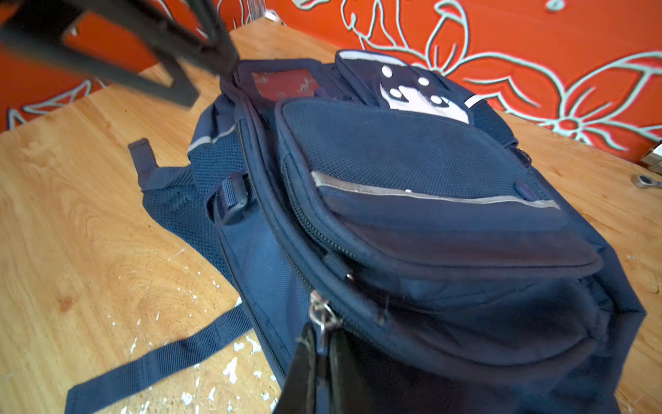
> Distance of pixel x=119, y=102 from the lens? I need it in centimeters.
41.4 centimeters
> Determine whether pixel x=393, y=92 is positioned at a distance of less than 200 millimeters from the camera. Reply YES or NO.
NO
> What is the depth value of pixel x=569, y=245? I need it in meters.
0.158 meters
